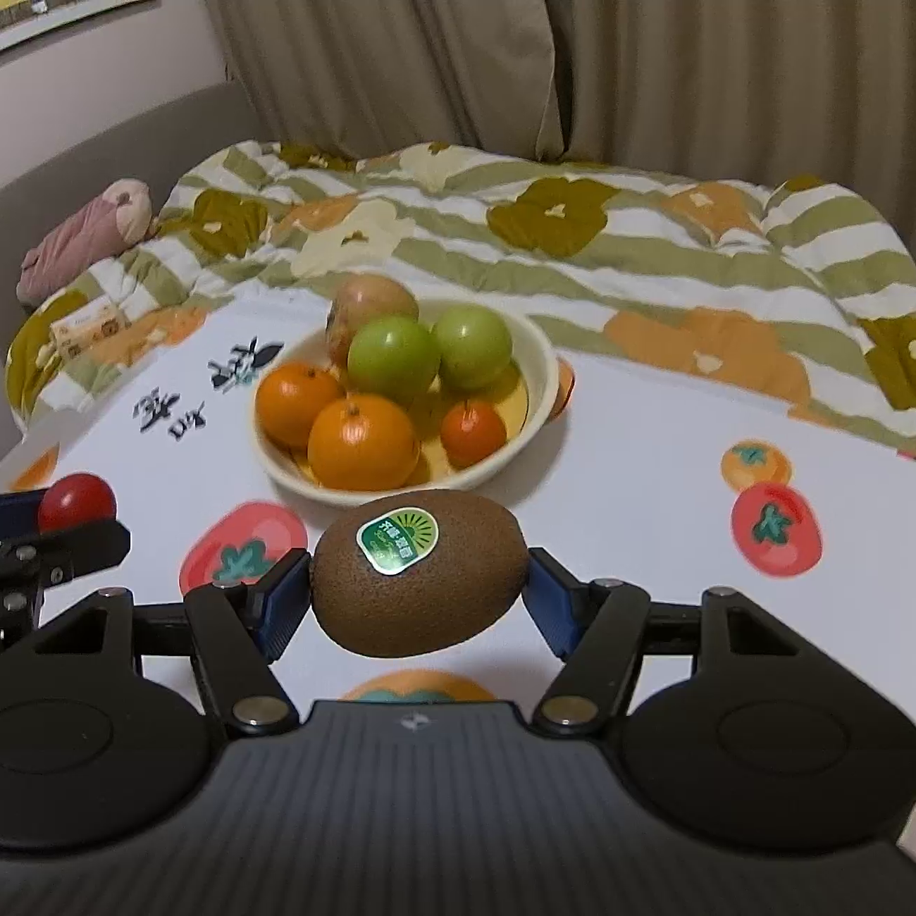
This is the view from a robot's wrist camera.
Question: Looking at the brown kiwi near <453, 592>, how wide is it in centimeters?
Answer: 5.5 cm

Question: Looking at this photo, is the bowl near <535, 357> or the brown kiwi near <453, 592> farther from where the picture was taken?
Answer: The bowl

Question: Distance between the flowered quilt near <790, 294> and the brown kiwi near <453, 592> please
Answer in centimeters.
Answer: 75.6 cm

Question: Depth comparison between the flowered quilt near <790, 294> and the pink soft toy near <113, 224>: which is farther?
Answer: The pink soft toy

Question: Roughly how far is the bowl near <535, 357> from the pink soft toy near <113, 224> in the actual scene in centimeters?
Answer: 112.2 cm

